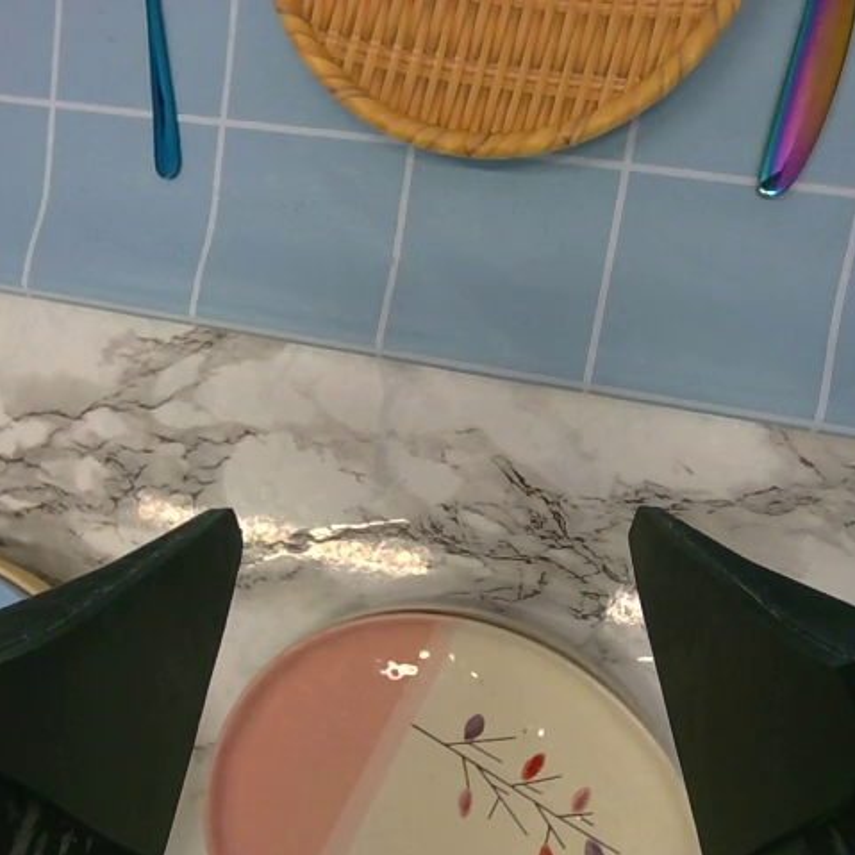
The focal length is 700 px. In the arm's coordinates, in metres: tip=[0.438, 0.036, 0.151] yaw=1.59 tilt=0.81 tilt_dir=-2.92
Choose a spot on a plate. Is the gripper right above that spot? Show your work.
Plate: pixel (406, 732)
Where the gripper would land: (515, 453)
Error right in the image: about -0.043 m
Error up in the image: about -0.114 m
Image right, in the arm's axes = (cos(yaw), sin(yaw)) = (cos(1.59), sin(1.59)) = (-0.019, 1.000)
Image up, in the arm's axes = (-sin(yaw), cos(yaw)) = (-1.000, -0.019)
Move = error right * image right + error up * image up = -0.043 * (-0.019, 1.000) + (-0.114) * (-1.000, -0.019) = (0.115, -0.041) m
New position = tip + move = (0.438, 0.036) + (0.115, -0.041) = (0.553, -0.005) m
Length of the move = sqrt(0.115^2 + (-0.041)^2) = 0.122 m
Lined up (within 0.02 m)? 0.122 >= 0.02, so no
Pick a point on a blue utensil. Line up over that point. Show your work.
Blue utensil: pixel (166, 138)
Where the gripper would land: (515, 453)
Error right in the image: about -0.145 m
Error up in the image: about 0.132 m
Image right, in the arm's axes = (cos(yaw), sin(yaw)) = (cos(1.59), sin(1.59)) = (-0.019, 1.000)
Image up, in the arm's axes = (-sin(yaw), cos(yaw)) = (-1.000, -0.019)
Move = error right * image right + error up * image up = -0.145 * (-0.019, 1.000) + 0.132 * (-1.000, -0.019) = (-0.129, -0.148) m
New position = tip + move = (0.438, 0.036) + (-0.129, -0.148) = (0.309, -0.112) m
Length of the move = sqrt((-0.129)^2 + (-0.148)^2) = 0.196 m
Already lined up (within 0.02 m)? 0.196 >= 0.02, so no
